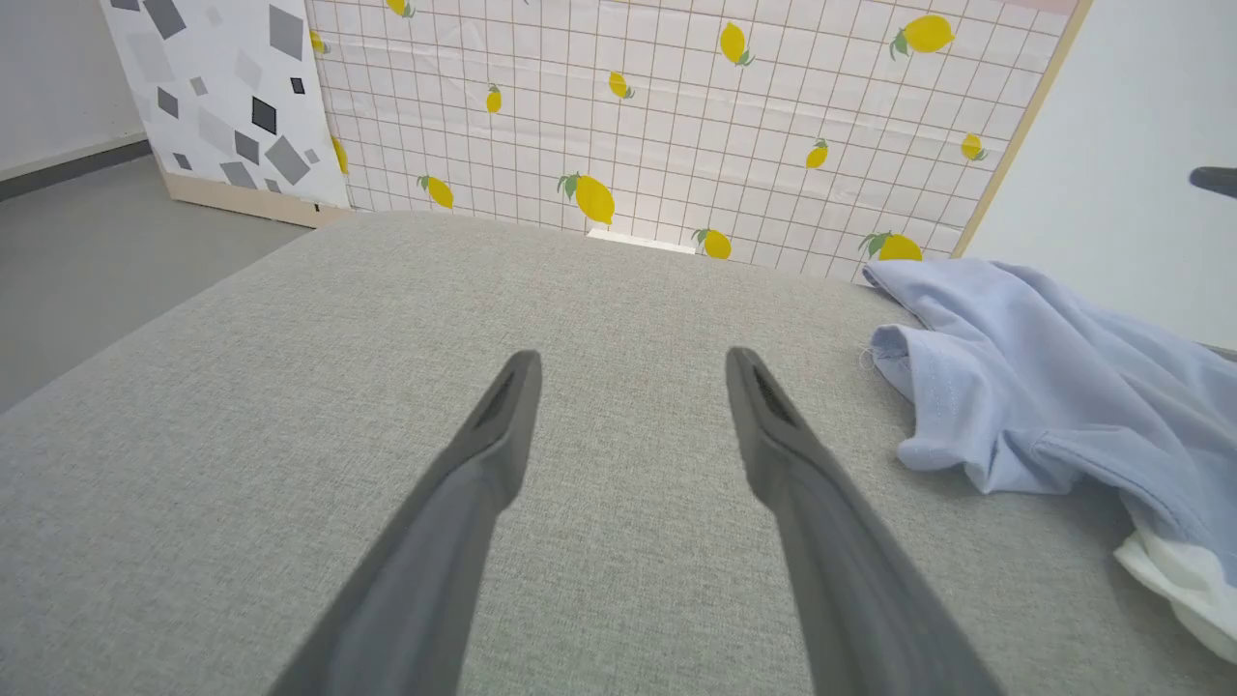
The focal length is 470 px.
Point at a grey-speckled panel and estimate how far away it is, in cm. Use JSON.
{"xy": [213, 97], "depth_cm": 99.7}
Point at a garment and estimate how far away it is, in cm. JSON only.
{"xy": [1044, 387], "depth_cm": 29.8}
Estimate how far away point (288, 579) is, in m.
0.173
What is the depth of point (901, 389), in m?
0.282
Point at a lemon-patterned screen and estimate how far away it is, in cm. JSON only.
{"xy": [677, 116], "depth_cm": 82.7}
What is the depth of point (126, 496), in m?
0.193
